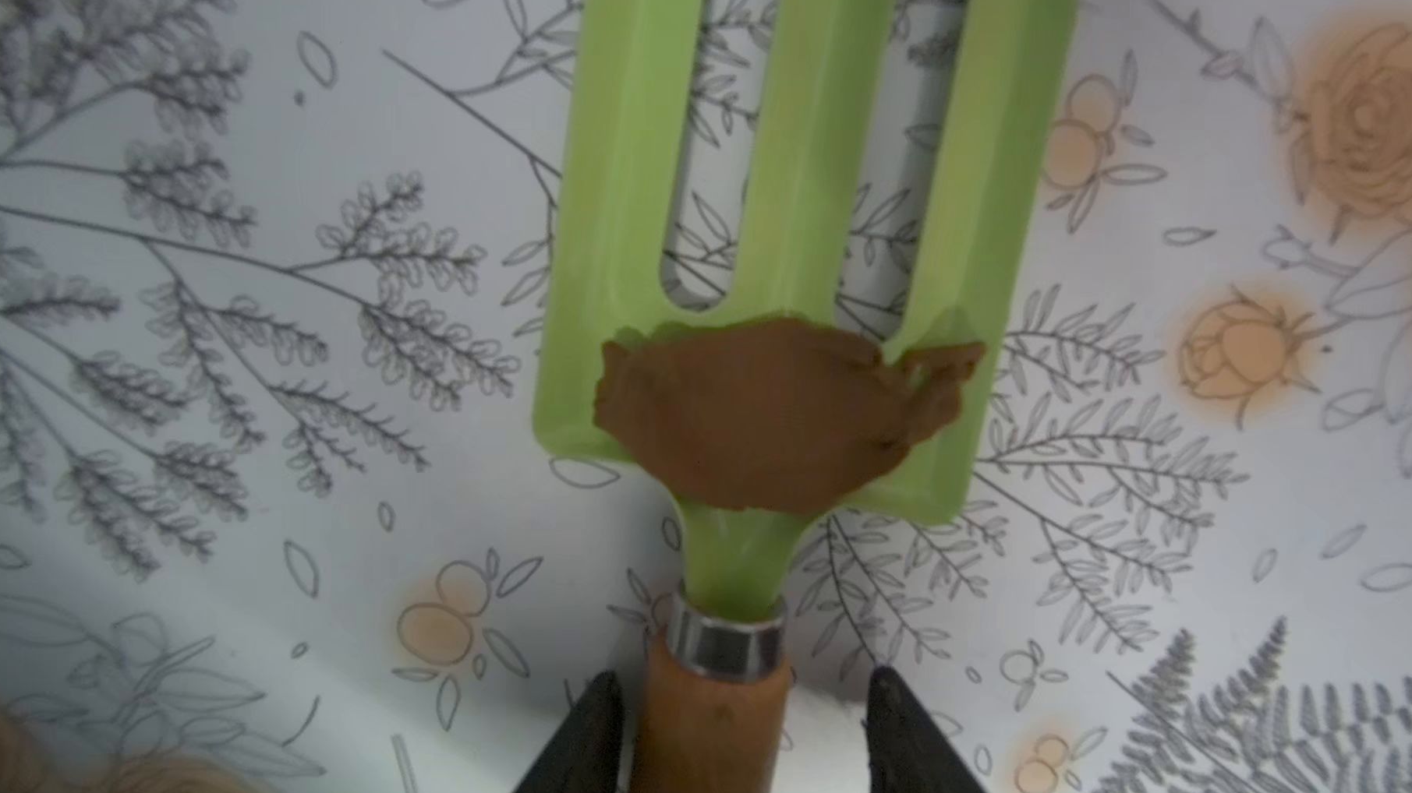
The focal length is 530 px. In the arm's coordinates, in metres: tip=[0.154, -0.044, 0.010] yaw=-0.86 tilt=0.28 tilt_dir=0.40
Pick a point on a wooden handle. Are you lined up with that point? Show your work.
Wooden handle: pixel (704, 763)
Spot straight below the gripper: (739, 692)
Gap right in the image ≈ -0.007 m
Gap up in the image ≈ 0.003 m
Image right, in the arm's axes = (cos(yaw), sin(yaw)) = (cos(-0.86), sin(-0.86)) = (0.652, -0.758)
Image up, in the arm's axes = (-sin(yaw), cos(yaw)) = (0.758, 0.652)
Move = gap right × image right + gap up × image up = -0.007 × (0.652, -0.758) + 0.003 × (0.758, 0.652) = (-0.002, 0.007) m
Target = tip + move = (0.154, -0.044) + (-0.002, 0.007) = (0.152, -0.037) m
Length of the move = √((-0.002)² + 0.007²) = 0.007 m
Lined up (within 0.02 m)? 0.007 < 0.02, so yes
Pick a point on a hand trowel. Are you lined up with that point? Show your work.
Hand trowel: pixel (800, 174)
Spot straight below the gripper: (739, 692)
Gap right in the image ≈ 0.009 m
Gap up in the image ≈ 0.082 m
Image right, in the arm's axes = (cos(yaw), sin(yaw)) = (cos(-0.86), sin(-0.86)) = (0.652, -0.758)
Image up, in the arm's axes = (-sin(yaw), cos(yaw)) = (0.758, 0.652)
Move = gap right × image right + gap up × image up = 0.009 × (0.652, -0.758) + 0.082 × (0.758, 0.652) = (0.068, 0.047) m
Target = tip + move = (0.154, -0.044) + (0.068, 0.047) = (0.222, 0.003) m
Length of the move = √(0.068² + 0.047²) = 0.083 m
Lined up (within 0.02 m)? 0.083 ≥ 0.02, so no
